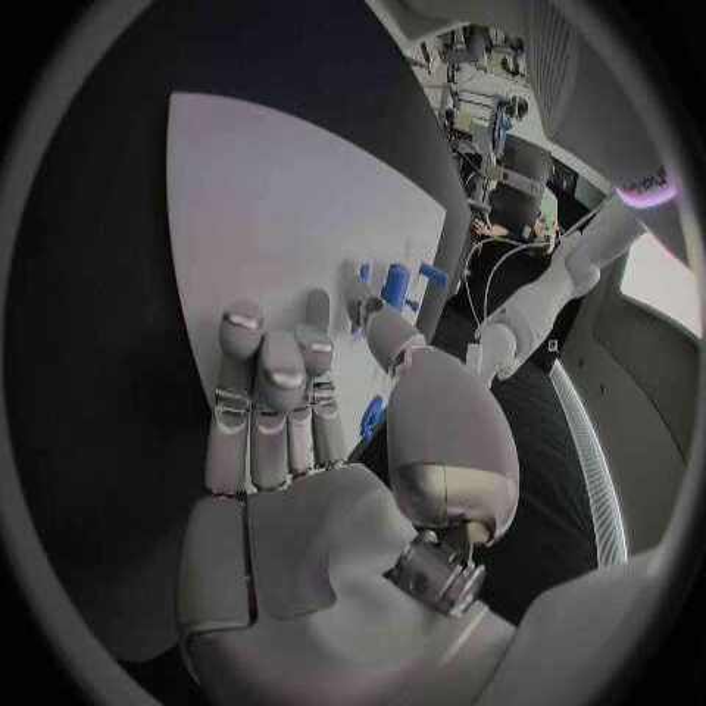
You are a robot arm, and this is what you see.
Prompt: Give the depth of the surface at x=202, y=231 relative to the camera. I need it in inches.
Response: 2.6

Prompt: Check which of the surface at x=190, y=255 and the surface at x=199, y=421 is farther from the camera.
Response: surface at x=199, y=421

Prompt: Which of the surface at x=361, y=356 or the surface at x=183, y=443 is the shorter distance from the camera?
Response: surface at x=183, y=443

